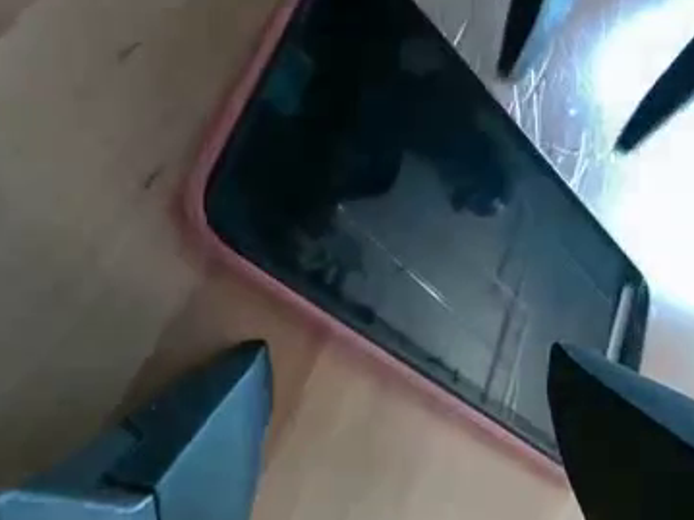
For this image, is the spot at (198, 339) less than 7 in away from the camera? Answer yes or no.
yes
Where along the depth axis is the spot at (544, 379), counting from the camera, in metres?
0.165
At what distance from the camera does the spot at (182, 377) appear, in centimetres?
10.0
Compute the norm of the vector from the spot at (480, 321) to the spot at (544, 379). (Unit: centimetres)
3.1
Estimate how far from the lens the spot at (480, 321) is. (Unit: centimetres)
14.9
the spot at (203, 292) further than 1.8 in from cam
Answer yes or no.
yes
